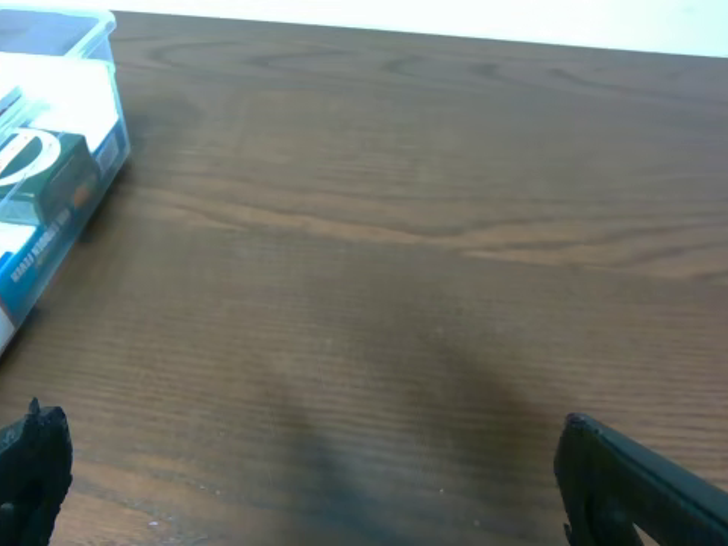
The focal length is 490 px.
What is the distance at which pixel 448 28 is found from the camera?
0.56 m

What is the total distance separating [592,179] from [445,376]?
0.22 meters

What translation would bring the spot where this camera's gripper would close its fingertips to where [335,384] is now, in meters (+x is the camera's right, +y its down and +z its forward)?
(-0.005, 0.023, 0.158)

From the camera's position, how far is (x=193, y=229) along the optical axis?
0.32 meters

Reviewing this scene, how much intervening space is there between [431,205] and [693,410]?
18.9 centimetres

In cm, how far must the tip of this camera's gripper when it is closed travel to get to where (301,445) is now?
14.4

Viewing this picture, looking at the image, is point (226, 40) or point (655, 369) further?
point (226, 40)

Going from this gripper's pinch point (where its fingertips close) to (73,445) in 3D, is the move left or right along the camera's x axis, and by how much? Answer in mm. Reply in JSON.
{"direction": "left", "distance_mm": 126}

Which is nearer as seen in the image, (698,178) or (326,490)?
(326,490)

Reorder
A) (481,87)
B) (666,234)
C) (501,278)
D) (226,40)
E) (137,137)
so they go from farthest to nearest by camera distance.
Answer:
1. (226,40)
2. (481,87)
3. (137,137)
4. (666,234)
5. (501,278)

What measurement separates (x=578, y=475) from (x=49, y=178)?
295 millimetres

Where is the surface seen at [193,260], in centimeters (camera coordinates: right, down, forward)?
(-10.7, -0.8, 30.0)

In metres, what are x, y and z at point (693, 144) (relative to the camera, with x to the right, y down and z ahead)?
(0.274, -0.107, 0.438)

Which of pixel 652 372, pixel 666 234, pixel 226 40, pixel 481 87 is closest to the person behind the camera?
pixel 652 372

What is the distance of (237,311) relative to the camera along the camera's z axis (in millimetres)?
277

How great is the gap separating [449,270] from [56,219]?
0.24 metres

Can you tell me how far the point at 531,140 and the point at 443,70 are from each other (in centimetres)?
13.6

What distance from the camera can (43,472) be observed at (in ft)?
0.26

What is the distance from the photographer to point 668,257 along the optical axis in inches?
13.36

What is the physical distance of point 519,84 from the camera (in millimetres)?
493

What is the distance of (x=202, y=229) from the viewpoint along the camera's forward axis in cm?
32.0

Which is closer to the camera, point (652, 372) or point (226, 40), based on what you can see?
point (652, 372)

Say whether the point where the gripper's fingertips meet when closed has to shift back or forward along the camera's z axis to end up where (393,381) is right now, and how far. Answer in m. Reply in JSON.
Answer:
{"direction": "forward", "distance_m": 0.163}

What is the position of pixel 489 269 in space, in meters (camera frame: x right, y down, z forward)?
(0.077, -0.002, 0.318)

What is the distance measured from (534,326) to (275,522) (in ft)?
0.57

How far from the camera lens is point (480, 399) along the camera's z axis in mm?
255

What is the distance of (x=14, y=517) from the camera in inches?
2.93
